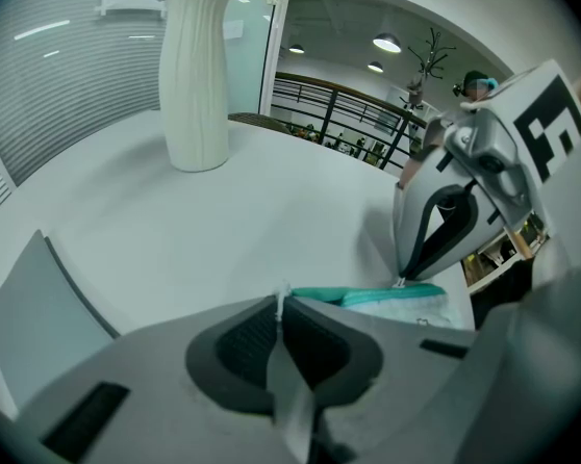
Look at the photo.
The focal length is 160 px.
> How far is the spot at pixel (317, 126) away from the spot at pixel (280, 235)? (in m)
2.801 m
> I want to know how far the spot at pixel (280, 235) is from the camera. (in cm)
14.9 cm
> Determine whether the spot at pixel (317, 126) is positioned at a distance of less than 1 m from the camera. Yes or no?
no
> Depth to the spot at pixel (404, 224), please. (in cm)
11.3 cm
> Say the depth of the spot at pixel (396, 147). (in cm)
101.0 cm
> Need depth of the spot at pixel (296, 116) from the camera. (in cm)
226.8 cm
